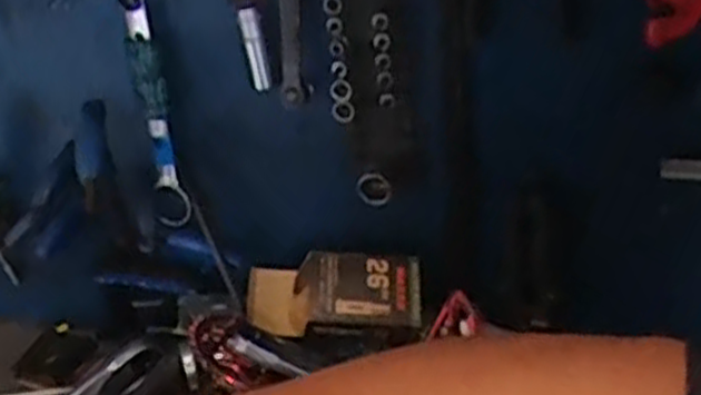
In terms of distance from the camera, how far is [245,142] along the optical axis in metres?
0.895

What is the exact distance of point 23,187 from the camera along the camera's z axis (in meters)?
1.027

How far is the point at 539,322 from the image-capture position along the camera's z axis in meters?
0.908

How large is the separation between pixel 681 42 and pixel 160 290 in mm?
592

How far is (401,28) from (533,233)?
24.1 centimetres

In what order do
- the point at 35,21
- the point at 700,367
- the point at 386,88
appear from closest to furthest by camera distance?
the point at 700,367
the point at 386,88
the point at 35,21

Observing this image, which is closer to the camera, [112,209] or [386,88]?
[386,88]

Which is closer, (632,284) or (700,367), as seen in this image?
(700,367)

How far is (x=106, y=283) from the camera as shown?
101.0cm

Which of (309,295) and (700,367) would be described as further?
(309,295)

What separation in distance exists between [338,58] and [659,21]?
0.276 m

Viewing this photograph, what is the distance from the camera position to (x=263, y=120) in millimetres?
876

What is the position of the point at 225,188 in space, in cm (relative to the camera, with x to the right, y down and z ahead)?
(-13.1, -0.9, 92.2)

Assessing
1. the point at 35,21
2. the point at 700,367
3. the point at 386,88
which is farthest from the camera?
the point at 35,21

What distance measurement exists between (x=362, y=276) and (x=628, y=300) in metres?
0.254

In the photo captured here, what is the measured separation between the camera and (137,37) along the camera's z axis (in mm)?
878

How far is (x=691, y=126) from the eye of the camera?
2.564 feet

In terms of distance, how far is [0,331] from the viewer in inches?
44.08

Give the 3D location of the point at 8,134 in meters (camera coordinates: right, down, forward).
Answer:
(-0.393, -0.073, 0.998)

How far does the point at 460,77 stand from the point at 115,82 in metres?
0.358

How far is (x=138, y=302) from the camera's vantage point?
100.5 centimetres

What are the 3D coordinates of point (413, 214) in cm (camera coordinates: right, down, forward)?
(6.1, 1.6, 87.5)

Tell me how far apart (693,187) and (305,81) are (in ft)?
1.187
